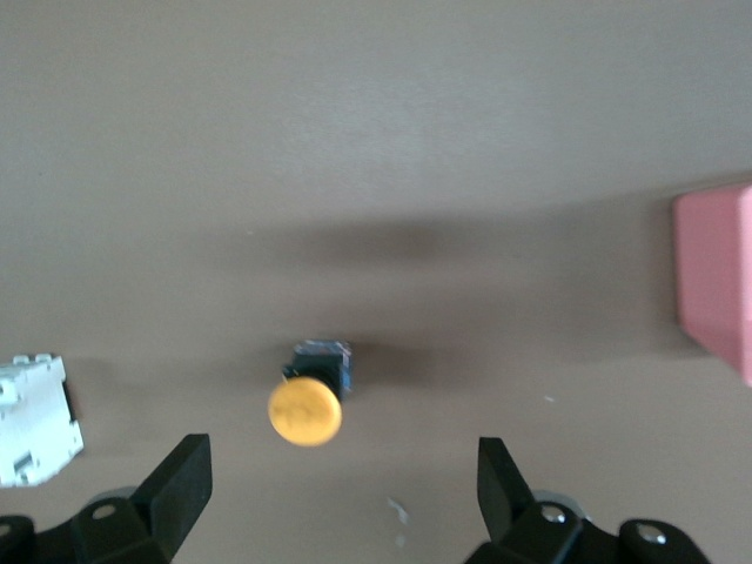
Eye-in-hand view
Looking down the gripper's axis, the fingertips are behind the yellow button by eight centimetres.
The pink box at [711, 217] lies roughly twenty-three centimetres from the fingertips.
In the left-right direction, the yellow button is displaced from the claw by three centimetres to the left.
